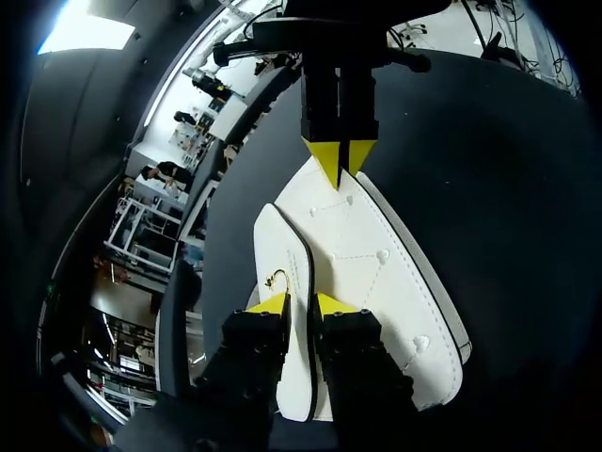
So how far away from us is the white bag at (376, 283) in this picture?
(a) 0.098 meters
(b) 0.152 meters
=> (a)
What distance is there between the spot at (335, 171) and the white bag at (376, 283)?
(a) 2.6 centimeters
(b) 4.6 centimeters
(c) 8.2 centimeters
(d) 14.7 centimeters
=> (c)
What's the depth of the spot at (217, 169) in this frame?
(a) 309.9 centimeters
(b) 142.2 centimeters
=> (b)
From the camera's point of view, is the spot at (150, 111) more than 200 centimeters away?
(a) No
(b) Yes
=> (b)
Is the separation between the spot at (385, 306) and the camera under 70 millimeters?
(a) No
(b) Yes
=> (a)
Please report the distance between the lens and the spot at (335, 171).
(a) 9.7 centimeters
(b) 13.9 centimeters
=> (b)
